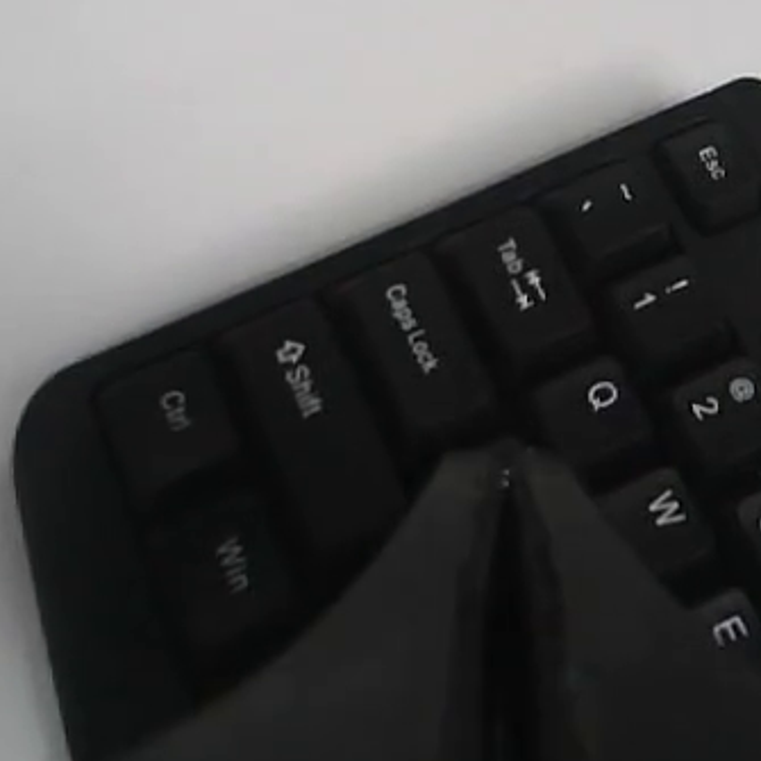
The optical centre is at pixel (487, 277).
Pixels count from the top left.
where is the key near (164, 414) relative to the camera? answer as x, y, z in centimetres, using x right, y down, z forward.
-4.9, 2.1, 17.0
